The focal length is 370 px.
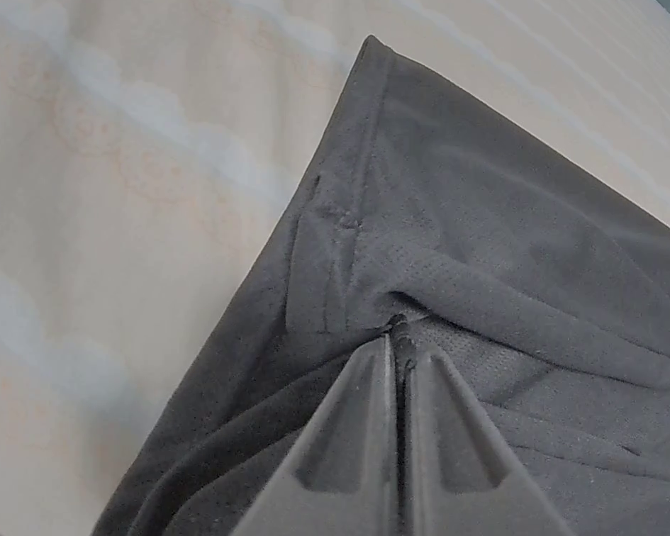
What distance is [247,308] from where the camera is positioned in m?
0.106

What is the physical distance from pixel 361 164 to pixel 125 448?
0.113 metres

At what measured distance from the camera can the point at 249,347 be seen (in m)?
0.103

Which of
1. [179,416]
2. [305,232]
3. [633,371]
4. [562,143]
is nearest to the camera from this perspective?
[179,416]

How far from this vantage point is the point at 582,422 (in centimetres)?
12.4

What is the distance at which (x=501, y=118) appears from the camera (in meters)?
0.160

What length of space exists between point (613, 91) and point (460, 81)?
203 mm

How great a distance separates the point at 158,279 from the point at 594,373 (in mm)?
162

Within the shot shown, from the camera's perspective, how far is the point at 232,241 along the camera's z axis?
0.114m

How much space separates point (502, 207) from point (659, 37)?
71.8 cm

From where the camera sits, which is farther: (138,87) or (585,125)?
(585,125)

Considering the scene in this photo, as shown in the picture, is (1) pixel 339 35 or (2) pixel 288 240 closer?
(2) pixel 288 240

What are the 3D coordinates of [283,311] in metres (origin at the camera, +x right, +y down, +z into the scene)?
(-0.014, 0.012, 0.108)

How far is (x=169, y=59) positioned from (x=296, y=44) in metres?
0.055

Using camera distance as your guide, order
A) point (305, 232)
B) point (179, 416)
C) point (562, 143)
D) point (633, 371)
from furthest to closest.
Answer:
1. point (562, 143)
2. point (633, 371)
3. point (305, 232)
4. point (179, 416)

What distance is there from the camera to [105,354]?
0.095 m

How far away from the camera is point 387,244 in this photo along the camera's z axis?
4.68 inches

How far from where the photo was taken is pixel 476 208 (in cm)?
13.6

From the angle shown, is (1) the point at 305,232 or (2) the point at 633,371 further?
(2) the point at 633,371

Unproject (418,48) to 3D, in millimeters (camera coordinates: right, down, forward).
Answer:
(43, -116, 169)

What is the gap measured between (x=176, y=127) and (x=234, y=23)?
5.9 centimetres

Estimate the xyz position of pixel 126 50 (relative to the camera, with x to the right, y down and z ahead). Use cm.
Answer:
(-8.2, -7.4, 11.4)

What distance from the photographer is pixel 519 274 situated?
132 millimetres
